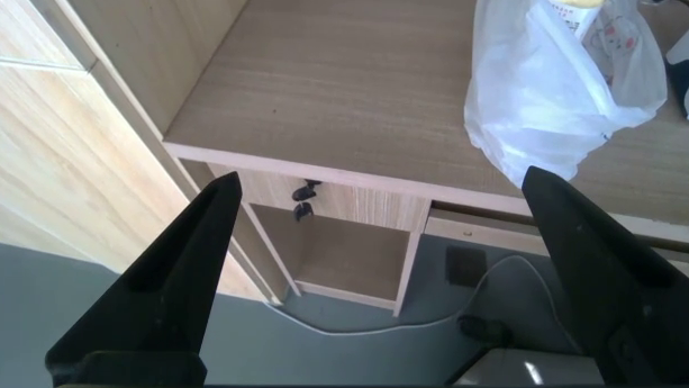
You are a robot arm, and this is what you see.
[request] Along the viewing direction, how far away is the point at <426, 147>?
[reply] about 41.7 cm
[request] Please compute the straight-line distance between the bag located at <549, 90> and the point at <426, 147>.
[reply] about 14.4 cm
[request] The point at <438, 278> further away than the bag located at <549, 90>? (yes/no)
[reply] yes
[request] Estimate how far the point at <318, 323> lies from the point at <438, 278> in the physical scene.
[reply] about 37.1 cm
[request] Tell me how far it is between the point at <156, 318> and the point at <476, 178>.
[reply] about 36.7 cm
